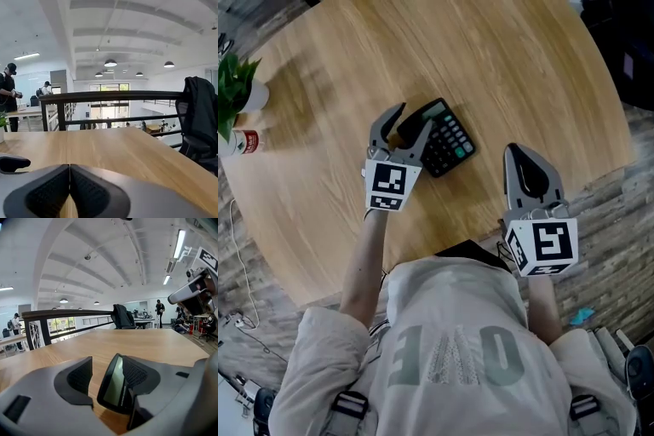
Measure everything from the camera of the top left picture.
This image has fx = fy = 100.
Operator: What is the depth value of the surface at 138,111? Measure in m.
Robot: Looking through the camera, the surface at 138,111 is about 9.18 metres away.
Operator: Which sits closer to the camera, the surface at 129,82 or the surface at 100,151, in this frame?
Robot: Between the surface at 129,82 and the surface at 100,151, the one more in the foreground is the surface at 100,151.
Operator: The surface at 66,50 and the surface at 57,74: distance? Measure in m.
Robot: The 3D distance between the surface at 66,50 and the surface at 57,74 comes to 3.06 metres.
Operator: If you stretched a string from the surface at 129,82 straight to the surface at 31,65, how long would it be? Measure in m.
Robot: The direct distance between the surface at 129,82 and the surface at 31,65 works out to 6.69 metres.
